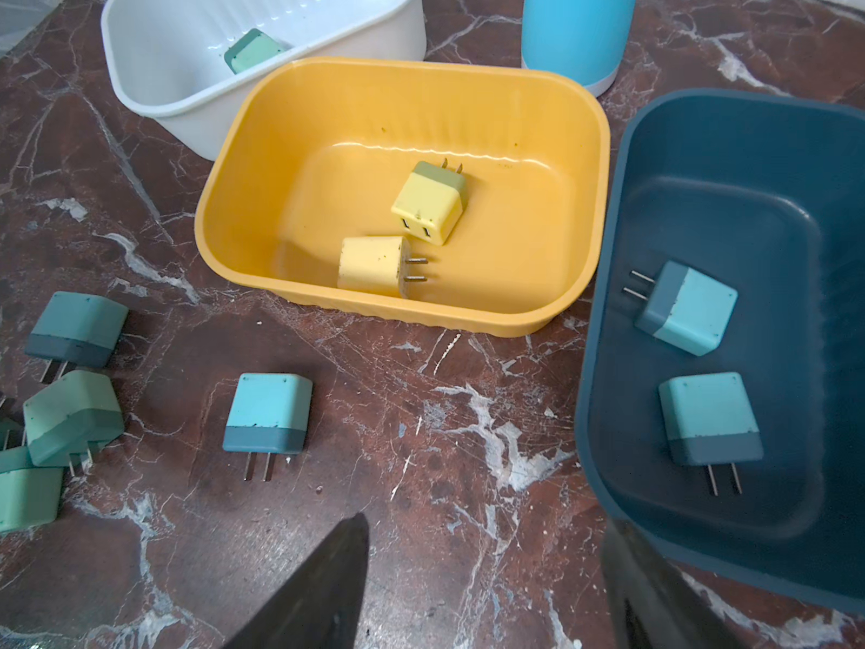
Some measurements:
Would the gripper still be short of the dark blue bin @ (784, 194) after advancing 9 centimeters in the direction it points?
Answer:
yep
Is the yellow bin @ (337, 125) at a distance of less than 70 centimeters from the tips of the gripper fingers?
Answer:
yep
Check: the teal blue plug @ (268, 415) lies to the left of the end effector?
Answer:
yep
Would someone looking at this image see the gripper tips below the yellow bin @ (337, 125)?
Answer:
yep
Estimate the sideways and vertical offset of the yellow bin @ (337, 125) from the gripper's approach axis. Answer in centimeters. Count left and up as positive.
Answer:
11.9, 9.2
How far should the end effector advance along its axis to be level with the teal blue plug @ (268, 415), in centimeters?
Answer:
11.5
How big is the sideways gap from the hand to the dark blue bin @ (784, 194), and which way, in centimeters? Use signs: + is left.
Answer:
-21.2
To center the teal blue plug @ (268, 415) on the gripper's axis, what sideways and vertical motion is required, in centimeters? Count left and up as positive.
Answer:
13.3, -5.8
